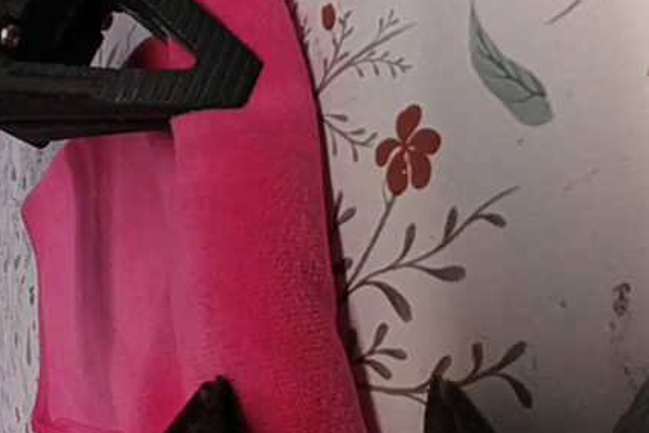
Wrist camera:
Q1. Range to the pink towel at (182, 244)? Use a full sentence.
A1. The pink towel appears at a camera distance of 11.3 centimeters.

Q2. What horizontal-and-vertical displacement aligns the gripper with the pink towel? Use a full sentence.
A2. Lining up the fingers on the pink towel means moving them 3.3 centimeters to the left and 1.8 centimeters up.

